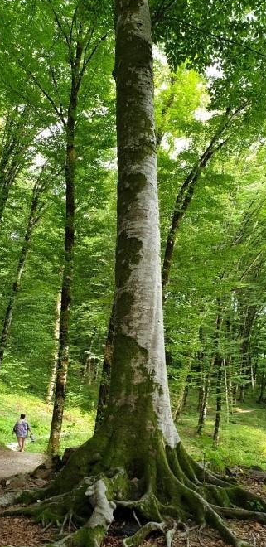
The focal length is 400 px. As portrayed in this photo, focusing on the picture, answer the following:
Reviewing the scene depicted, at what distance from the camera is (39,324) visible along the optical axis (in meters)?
17.3

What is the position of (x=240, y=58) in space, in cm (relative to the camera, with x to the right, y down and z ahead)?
(173, -345, 650)

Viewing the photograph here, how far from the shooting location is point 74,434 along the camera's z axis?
1631 centimetres

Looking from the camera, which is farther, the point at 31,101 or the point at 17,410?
the point at 17,410

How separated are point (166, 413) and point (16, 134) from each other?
1037 cm

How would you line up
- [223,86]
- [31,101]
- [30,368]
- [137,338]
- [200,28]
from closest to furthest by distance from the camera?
1. [137,338]
2. [200,28]
3. [223,86]
4. [31,101]
5. [30,368]

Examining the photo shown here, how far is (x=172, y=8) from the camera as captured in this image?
6040 millimetres

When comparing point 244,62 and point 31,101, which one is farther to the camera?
point 31,101

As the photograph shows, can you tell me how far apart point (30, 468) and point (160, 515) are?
8.54 metres

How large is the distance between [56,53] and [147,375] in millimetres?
8883

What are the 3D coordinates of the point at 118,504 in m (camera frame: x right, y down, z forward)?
(-0.13, 1.98, 3.42)

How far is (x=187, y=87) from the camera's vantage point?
11031mm

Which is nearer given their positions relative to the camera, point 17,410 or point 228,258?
point 228,258

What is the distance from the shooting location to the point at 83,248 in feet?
41.7

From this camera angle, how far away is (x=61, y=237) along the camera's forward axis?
14578mm

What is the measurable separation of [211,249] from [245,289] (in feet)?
45.0

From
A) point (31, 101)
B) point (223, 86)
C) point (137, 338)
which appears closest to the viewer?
point (137, 338)

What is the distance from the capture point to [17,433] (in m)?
13.7

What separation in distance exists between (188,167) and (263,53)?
13.1 feet

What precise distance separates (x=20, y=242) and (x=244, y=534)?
34.8 ft

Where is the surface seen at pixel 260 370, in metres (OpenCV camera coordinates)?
(10.56, 8.06, 33.16)

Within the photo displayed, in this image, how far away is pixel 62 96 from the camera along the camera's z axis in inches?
404

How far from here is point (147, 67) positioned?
4881 mm
